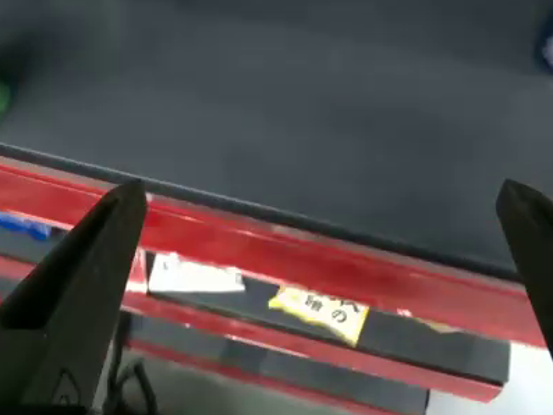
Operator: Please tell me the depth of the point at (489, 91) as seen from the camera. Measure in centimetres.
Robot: approximately 29.2cm
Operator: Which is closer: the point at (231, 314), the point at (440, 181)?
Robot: the point at (440, 181)
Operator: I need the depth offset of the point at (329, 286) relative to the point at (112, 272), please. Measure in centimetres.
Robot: approximately 16.8cm
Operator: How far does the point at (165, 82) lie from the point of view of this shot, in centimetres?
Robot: approximately 30.4cm
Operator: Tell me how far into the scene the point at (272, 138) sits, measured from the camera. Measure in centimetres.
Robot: approximately 28.2cm
